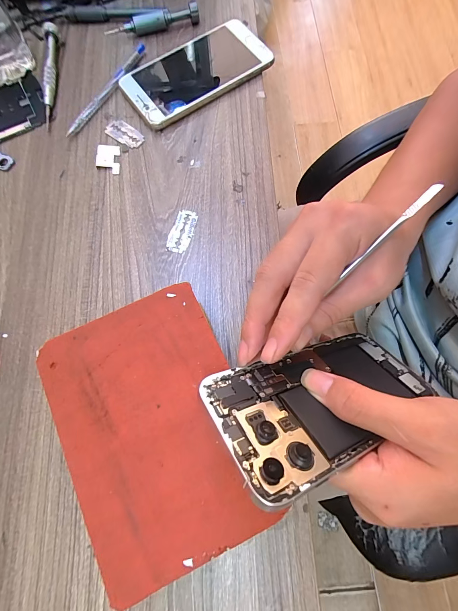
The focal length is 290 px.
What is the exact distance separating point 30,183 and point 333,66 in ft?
4.80

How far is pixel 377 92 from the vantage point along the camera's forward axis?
126.2 cm

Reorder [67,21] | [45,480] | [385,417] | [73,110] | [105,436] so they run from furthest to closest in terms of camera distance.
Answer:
[67,21] → [73,110] → [45,480] → [105,436] → [385,417]

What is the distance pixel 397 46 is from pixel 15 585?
6.359ft

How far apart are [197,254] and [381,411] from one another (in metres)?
0.18

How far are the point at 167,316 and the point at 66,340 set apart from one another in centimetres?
7.0

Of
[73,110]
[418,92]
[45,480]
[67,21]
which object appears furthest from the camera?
[418,92]

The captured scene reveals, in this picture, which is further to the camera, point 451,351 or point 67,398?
point 451,351

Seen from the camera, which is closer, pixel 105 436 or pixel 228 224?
pixel 105 436

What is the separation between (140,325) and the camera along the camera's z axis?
19.9 centimetres

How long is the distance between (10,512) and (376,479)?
24.6 centimetres

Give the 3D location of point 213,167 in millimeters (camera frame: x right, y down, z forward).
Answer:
(-15, -134, 282)

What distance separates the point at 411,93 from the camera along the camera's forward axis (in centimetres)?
129.6

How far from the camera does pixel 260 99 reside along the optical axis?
11.94 inches

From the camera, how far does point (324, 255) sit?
0.571 ft

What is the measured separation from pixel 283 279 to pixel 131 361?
0.373 feet

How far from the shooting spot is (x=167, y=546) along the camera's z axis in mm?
166

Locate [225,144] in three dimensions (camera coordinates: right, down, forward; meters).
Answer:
(-0.004, -0.160, 0.288)

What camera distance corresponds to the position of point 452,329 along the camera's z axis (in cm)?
27.4

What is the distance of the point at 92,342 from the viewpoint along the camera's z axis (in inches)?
7.71

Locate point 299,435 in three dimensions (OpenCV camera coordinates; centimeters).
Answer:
(3.9, 7.1, 15.8)

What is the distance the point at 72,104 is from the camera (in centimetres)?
31.0

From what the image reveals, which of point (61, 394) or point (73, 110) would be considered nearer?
point (61, 394)
